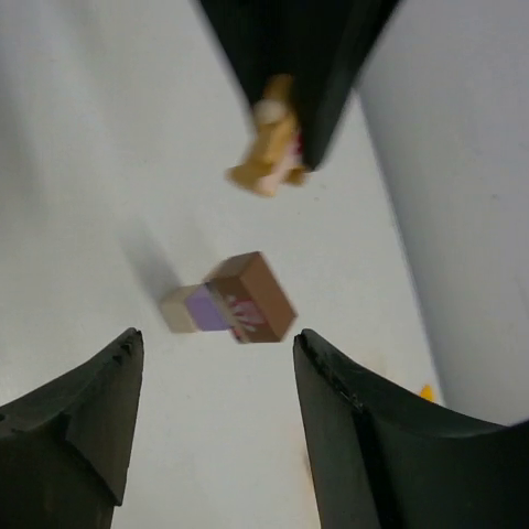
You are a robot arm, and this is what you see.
How far forward of the tool tip is the dark reddish-brown block at column 246, row 287, along the tool axis? Roughly is fine. Say it as you would aloud.

Ten centimetres.

How far is the small pale tan block at column 172, row 308 from me, looking through this camera? Roughly is fine. Say it as you would aloud.

Thirty-four centimetres.

Operator question: is the dark reddish-brown block at column 246, row 287 to the gripper's left in this view? Reply YES or NO.

NO.

Is the small pale tan block at column 172, row 308 found on the right side of the jaws from the camera's view? Reply YES or NO.

NO.

